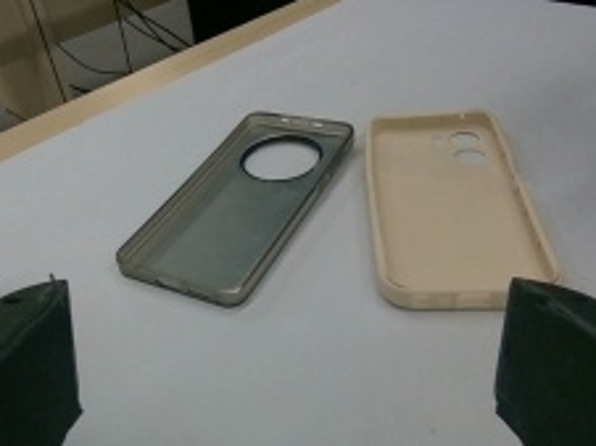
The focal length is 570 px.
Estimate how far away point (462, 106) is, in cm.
40.1
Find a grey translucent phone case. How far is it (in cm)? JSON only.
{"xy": [207, 246], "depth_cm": 31.8}
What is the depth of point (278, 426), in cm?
22.9
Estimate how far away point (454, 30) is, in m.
0.502
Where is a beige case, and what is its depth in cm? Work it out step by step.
Pixel: (457, 236)
Edges: (373, 218), (531, 204)
Size in pixels = √((531 − 373)² + (218 − 204)²) = 159 px
Real size ≈ 8.4 cm
Depth = focal length × real size / size in pixels = 570 × 8.4 / 159 = 30.1 cm
